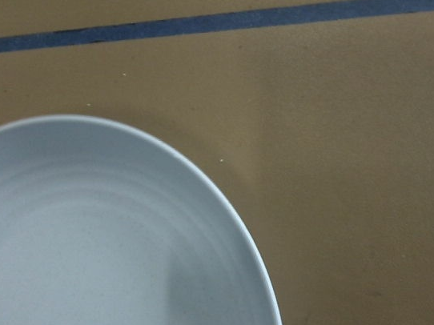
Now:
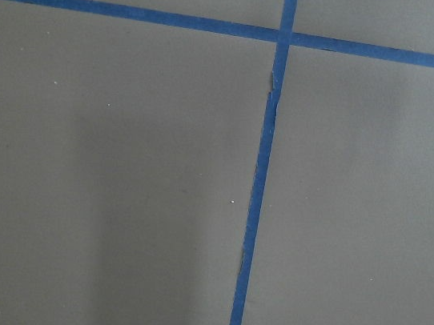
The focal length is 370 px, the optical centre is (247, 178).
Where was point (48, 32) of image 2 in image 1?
[126, 72]
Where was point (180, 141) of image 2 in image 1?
[356, 198]
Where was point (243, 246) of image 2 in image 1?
out of view
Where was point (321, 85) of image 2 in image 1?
out of view
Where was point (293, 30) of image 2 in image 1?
out of view
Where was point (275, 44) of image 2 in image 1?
out of view
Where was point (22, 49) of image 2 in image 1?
[91, 103]
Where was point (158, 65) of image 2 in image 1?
[296, 82]
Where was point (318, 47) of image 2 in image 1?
out of view
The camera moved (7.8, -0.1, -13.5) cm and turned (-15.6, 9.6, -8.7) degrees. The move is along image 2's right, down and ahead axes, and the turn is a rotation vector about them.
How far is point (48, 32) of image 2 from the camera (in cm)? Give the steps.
In image 1: (126, 72)
Lens distortion: small
Corrected for the turn = (126, 72) rotated by (15.6, -9.6, 8.7) degrees = (60, -91)
Shift in y = -91 − 32 = -123 px
Pixels from centre = -91 − 178 = -269 px
Depth = (focal length × move down − pixels from centre × move ahead) / shift = (370 × (-0.1) − (-269) × (-13.5)) / (-123) = (-37 − 3631.5) / (-123) = -3668.5 / (-123) = 29.8 cm
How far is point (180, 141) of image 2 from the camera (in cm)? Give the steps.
In image 1: (356, 198)
Lens distortion: small
Corrected for the turn = (356, 198) rotated by (15.6, -9.6, 8.7) degrees = (296, 109)
Shift in x = 296 − 180 = 116 px
Pixels from centre = 296 − 247 = 49 px
Depth = (focal length × move right − pixels from centre × move ahead) / shift = (370 × 7.8 − 49 × (-13.5)) / 116 = (2886 − (-661.5)) / 116 = 3547.5 / 116 = 30.6 cm
